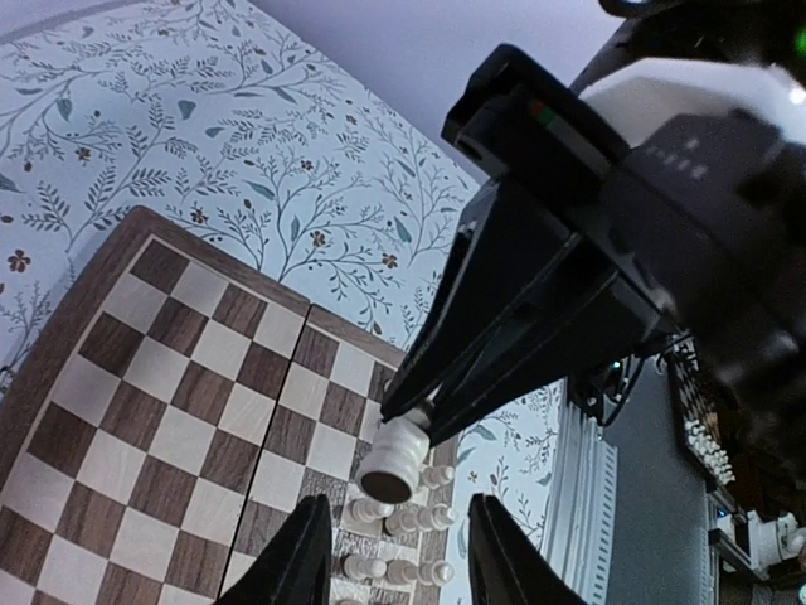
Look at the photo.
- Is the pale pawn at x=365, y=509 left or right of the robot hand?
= left
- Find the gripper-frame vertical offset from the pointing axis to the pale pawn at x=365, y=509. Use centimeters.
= down by 12.9
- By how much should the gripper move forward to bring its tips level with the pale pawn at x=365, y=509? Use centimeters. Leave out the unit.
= 9.5
